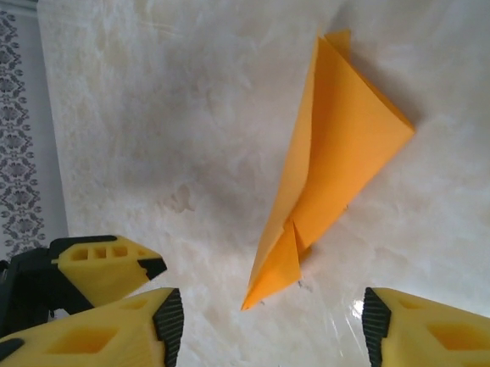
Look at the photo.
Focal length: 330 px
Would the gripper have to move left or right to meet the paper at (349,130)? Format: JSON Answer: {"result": "right"}
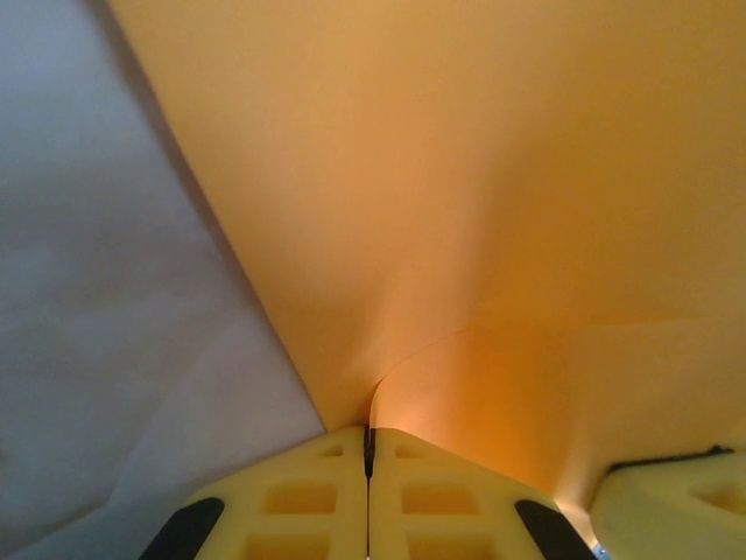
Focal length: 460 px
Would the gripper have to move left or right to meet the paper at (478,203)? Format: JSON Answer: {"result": "right"}
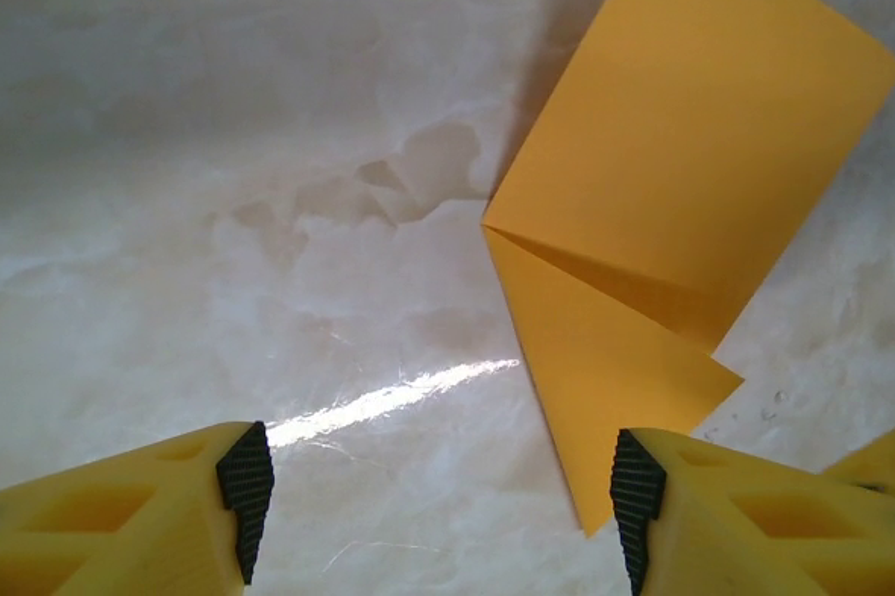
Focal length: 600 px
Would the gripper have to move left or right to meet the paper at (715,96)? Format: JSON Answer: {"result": "right"}
